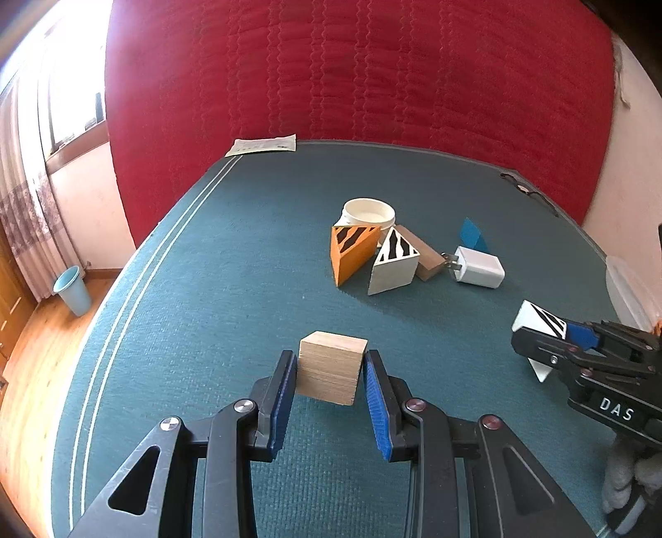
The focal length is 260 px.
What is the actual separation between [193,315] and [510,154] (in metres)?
0.82

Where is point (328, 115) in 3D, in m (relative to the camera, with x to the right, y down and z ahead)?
(-0.010, -0.412, 0.498)

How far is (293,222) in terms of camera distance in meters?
0.26

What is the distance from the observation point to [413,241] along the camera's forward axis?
0.22 m

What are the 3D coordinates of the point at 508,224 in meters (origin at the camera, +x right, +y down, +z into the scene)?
(0.259, -0.100, 0.304)

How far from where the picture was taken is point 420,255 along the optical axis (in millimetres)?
208

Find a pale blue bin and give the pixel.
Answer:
[73, 289]

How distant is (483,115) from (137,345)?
2.639 feet

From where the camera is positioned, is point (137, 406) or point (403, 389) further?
point (137, 406)

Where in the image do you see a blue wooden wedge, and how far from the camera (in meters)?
(474,233), 0.230 meters

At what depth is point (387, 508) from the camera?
9.2cm

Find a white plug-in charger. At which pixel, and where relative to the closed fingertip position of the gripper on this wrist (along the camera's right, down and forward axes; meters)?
(477, 267), offset (0.122, -0.055, 0.060)

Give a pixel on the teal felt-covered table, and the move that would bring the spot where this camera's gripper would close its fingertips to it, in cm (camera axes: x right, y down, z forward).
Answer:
[206,269], offset (-11.0, -5.4, 7.5)

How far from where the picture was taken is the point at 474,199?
345 millimetres

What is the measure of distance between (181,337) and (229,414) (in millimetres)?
110

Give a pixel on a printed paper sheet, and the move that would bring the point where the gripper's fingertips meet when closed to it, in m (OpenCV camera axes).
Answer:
(265, 145), offset (-0.144, -0.346, 0.337)

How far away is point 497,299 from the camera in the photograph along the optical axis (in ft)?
0.64

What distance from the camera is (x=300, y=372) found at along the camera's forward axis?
0.12 m

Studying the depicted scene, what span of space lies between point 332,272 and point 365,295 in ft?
0.11

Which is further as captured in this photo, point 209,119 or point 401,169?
point 209,119

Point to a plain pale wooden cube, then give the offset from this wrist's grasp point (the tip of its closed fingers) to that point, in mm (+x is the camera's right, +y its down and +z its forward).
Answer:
(331, 368), offset (-1, 1, -14)

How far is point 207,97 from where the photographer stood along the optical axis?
43.5 centimetres

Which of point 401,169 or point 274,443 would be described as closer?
point 274,443
